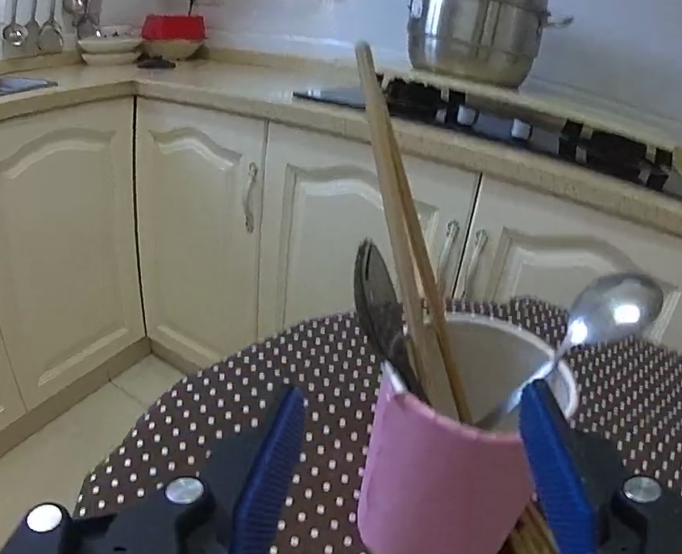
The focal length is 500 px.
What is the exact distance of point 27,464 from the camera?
930 millimetres

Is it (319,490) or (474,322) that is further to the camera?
(319,490)

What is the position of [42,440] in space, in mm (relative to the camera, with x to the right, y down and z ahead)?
(-739, 391, 1004)

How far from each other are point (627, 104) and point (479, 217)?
2.077 feet

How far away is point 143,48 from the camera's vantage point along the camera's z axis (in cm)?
138.1

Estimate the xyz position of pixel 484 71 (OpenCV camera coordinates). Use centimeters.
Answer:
(26.3, -39.2, 85.8)

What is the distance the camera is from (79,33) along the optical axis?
1.29m

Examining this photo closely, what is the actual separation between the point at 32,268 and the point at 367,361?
0.89 m

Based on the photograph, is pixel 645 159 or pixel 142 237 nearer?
pixel 645 159

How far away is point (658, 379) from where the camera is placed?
0.37m

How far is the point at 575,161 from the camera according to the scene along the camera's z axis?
739 millimetres

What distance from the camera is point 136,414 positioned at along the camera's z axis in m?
1.15

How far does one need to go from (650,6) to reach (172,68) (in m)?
1.26

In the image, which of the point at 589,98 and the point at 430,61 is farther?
the point at 589,98

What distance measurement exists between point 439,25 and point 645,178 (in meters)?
0.47

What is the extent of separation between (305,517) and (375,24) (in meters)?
1.32

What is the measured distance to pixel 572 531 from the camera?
0.07 meters

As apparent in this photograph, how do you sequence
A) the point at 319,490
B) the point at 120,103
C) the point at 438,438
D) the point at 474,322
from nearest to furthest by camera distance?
the point at 438,438
the point at 474,322
the point at 319,490
the point at 120,103

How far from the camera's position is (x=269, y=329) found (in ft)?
3.51

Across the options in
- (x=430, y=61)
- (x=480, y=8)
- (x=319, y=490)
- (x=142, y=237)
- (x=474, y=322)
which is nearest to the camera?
(x=474, y=322)

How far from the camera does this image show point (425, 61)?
893 mm

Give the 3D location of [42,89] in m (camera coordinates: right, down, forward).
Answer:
(-0.642, -0.382, 0.854)

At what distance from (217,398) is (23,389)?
0.96m
